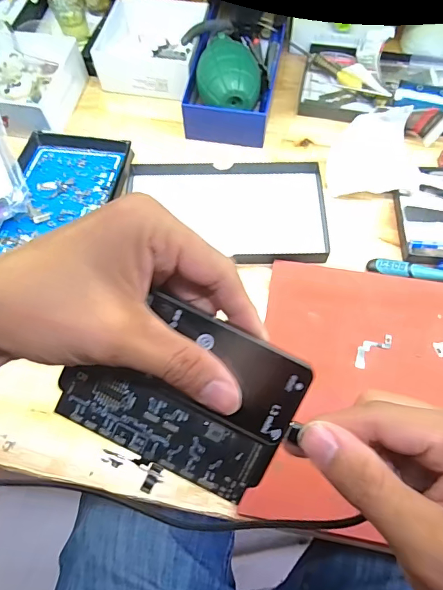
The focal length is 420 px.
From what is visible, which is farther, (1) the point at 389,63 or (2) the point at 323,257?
(1) the point at 389,63

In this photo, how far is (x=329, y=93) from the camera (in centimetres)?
44.3

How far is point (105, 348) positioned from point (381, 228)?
0.292m

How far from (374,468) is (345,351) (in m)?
0.155

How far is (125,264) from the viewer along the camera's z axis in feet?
0.554

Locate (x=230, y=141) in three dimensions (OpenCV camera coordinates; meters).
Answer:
(0.009, -0.152, 0.412)

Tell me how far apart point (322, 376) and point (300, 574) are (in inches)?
11.20

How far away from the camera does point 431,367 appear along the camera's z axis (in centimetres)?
31.1

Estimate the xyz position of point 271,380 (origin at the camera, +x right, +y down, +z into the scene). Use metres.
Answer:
(0.023, 0.040, 0.193)

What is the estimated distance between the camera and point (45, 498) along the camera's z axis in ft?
3.045

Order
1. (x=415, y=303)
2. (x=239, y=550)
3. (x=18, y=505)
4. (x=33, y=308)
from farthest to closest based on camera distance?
(x=18, y=505) → (x=239, y=550) → (x=415, y=303) → (x=33, y=308)

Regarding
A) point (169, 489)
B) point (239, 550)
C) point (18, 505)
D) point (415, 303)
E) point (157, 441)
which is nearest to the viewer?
point (157, 441)

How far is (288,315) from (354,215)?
11.8 centimetres

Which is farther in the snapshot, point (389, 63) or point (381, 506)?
point (389, 63)

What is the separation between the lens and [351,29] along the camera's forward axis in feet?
1.407

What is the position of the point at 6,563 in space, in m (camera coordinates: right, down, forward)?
(-0.446, 0.557, 0.867)

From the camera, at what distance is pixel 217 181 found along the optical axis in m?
0.390

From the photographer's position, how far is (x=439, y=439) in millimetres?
169

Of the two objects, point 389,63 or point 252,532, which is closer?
point 389,63

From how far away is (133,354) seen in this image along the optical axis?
168 millimetres

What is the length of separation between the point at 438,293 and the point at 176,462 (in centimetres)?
25.3

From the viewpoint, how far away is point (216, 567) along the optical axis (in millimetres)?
414

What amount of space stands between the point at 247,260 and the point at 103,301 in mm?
203
